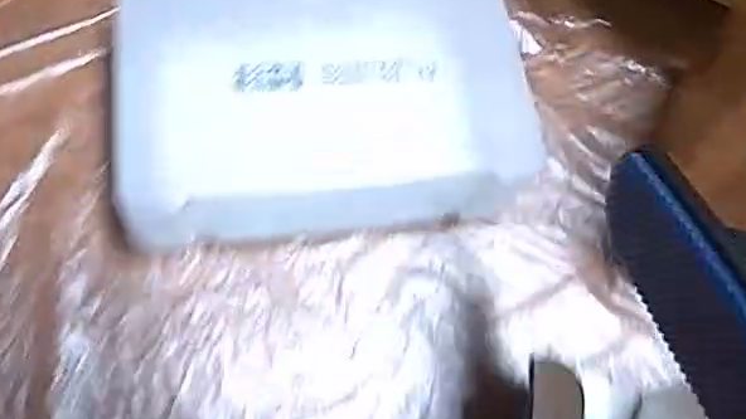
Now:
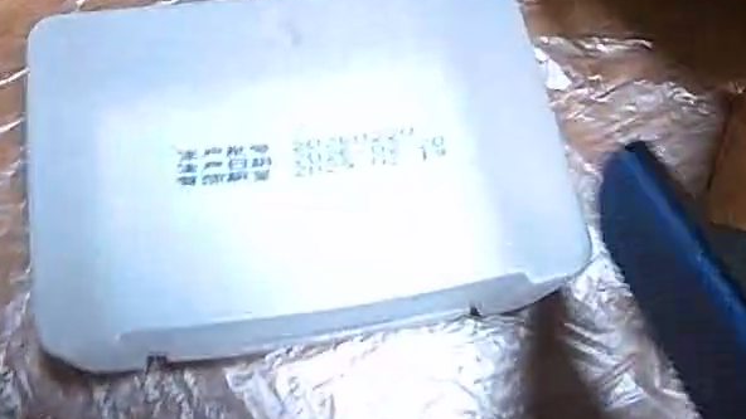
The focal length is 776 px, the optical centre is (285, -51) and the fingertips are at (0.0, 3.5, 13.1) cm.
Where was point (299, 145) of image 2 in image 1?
[326, 66]
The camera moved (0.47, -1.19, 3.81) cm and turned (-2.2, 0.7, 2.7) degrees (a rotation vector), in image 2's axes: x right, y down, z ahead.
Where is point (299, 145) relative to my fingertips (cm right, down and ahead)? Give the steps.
Same point in image 1: (326, 66)
Lens distortion: small
Without the rotation = (326, 66) rotated by (2.2, -0.7, -2.7) degrees = (321, 34)
Parallax in y = 34 - 145 = -111 px
Pixels from centre = 34 - (-51) = 85 px
Depth = (focal length * move down - pixels from centre * move ahead) / parallax = (776 * (-1.19) - 85 * 3.81) / (-111) = (-923.44 - 323.85) / (-111) = -1247.29 / (-111) = 11.2 cm
Right of the camera = (x - centre x) * depth / focal length = (299 - 285) * 11.2 / 776 = 0.2 cm
Down from the camera = (y - centre y) * depth / focal length = (145 - (-51)) * 11.2 / 776 = 2.8 cm
Offset = (right, down, depth) - fingertips = (0.2, 2.8, 11.2) - (0.0, 3.5, 13.1) = (0.2, -0.7, -1.9) cm
Between the fingers? yes
